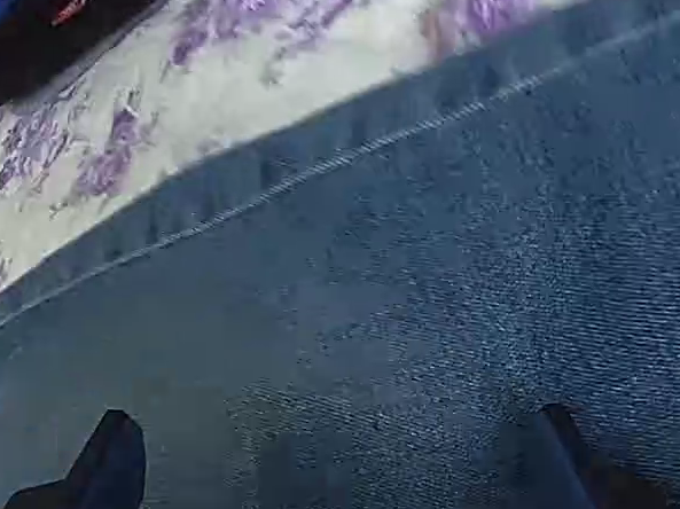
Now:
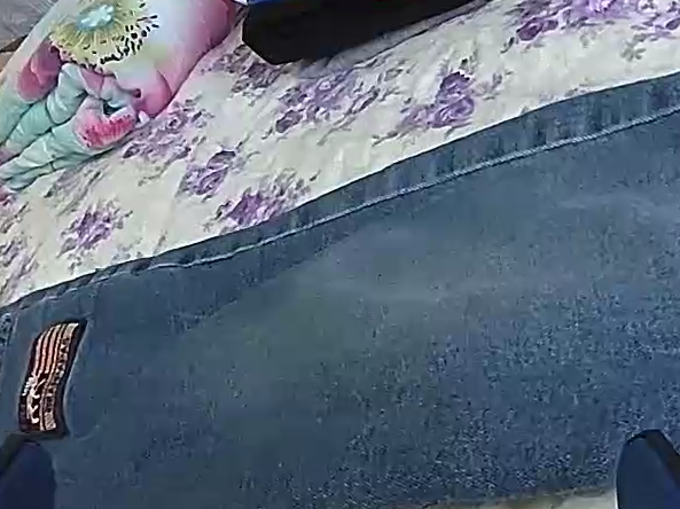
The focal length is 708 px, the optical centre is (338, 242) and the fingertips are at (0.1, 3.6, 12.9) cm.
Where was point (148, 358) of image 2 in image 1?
out of view
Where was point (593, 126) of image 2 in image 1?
[203, 213]
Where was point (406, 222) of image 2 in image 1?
[56, 333]
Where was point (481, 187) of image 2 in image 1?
[104, 295]
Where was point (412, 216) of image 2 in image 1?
[59, 325]
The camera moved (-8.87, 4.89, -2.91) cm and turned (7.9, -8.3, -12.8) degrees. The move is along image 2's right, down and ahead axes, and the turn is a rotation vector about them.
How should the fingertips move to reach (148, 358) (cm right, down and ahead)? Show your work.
In image 1: out of view, so can't triangulate
Estimated depth ≈ 27.9 cm
Right of the camera ≈ -7.7 cm
Down from the camera ≈ 4.7 cm
From the fingertips = (right, down, depth) - fingertips = (-7.7, 4.7, 27.9) - (0.1, 3.6, 12.9) = (-7.8, 1.1, 15.0) cm
Between the fingers? no
